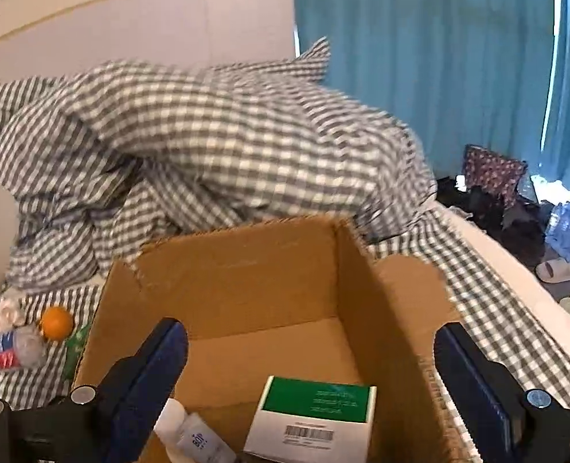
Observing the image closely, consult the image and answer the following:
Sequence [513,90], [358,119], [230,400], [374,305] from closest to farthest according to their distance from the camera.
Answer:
[374,305] → [230,400] → [358,119] → [513,90]

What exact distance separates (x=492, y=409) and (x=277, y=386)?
0.232 m

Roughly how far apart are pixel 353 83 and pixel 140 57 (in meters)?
0.887

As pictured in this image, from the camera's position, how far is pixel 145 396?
0.265 feet

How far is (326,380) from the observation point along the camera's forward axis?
361mm

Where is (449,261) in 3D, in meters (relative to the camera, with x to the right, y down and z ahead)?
(0.236, 0.045, 0.474)

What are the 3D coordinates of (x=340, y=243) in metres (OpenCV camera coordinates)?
(0.058, 0.013, 0.366)

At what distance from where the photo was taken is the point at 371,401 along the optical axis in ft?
0.812

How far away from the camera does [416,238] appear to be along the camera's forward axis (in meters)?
0.514

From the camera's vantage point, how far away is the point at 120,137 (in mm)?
420

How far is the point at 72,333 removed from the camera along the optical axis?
46.5 cm

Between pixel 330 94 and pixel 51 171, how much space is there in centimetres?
44.6

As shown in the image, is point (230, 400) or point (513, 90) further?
point (513, 90)

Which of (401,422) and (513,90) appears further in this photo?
(513,90)

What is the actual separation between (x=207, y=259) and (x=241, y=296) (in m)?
0.062

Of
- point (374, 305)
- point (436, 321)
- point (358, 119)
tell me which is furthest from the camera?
point (358, 119)

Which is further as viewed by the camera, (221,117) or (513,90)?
(513,90)

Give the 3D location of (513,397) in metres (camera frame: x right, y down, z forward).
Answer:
(0.054, 0.040, 0.065)

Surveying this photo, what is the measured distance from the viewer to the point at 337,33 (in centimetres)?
128.5

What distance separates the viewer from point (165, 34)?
112.0 centimetres

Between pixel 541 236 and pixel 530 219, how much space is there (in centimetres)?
16.7

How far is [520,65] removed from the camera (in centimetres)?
147.3

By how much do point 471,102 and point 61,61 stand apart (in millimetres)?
1929
